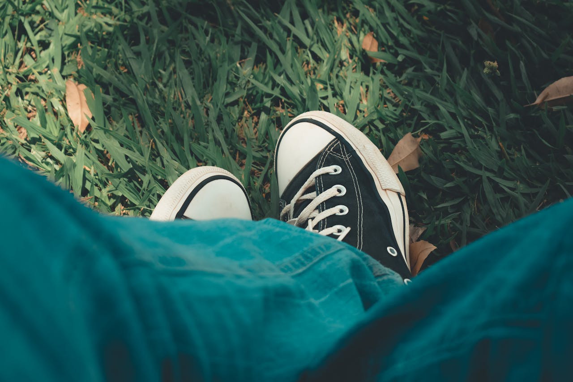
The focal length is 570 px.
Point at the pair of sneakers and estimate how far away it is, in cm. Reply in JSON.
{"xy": [313, 189], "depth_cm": 54.6}
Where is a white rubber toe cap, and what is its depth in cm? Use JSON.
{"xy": [203, 196], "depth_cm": 50.7}
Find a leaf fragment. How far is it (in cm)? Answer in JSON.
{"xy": [77, 105], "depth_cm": 54.2}
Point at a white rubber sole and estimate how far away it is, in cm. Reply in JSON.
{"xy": [375, 170], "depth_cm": 52.4}
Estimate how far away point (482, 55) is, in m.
0.542
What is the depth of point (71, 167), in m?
0.521
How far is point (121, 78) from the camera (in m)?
0.546
